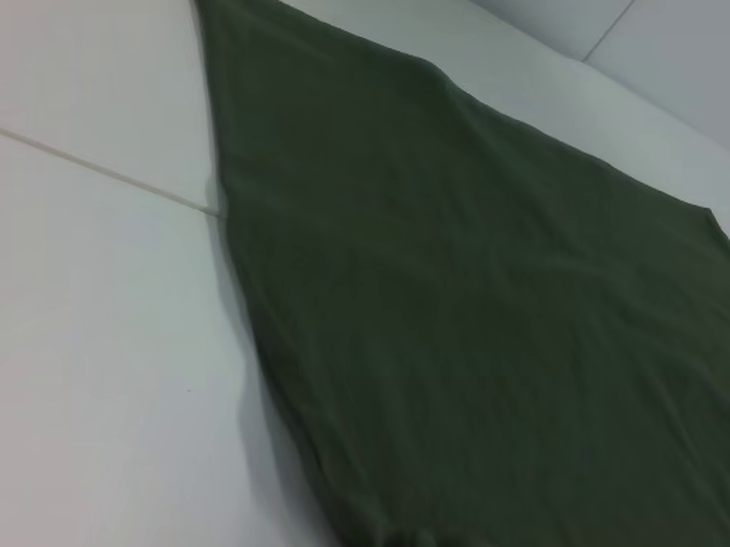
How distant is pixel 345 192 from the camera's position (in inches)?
16.32

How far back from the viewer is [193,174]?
1.152 feet

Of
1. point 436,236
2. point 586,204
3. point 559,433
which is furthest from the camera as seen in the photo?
point 586,204

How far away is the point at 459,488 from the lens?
300mm

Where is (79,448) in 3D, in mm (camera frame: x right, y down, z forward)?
(-74, 46, 223)

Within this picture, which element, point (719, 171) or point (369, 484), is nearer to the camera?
point (369, 484)

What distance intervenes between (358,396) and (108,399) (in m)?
0.095

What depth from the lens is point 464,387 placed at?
1.145 ft

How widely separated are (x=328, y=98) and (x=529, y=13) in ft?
1.684

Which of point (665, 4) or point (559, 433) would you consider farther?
point (665, 4)

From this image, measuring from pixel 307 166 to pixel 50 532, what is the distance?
24.3 cm

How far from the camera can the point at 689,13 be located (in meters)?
0.953

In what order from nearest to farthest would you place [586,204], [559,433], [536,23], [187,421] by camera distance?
1. [187,421]
2. [559,433]
3. [586,204]
4. [536,23]

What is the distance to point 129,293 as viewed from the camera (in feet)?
0.909

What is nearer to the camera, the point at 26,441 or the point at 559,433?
the point at 26,441

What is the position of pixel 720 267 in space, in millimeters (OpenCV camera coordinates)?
(269, -4, 668)

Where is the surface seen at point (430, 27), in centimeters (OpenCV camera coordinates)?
(5.5, -20.8, 73.0)

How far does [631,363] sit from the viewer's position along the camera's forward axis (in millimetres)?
457

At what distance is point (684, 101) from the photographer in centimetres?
102.4

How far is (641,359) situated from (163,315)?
28.6 centimetres

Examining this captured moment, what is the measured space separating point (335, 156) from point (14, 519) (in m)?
0.273

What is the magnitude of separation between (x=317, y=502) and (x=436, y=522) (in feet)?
0.142

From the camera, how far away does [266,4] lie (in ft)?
1.745
